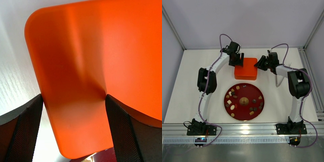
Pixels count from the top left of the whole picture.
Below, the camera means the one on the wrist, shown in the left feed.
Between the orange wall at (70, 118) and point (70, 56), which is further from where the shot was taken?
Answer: the orange wall at (70, 118)
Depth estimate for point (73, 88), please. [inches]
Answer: approx. 5.3 inches
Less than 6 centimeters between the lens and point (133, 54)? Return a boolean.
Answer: false
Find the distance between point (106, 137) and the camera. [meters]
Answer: approx. 0.168 meters
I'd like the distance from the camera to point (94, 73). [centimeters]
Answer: approx. 13.4 centimeters
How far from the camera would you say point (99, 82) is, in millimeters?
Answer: approx. 140 millimeters
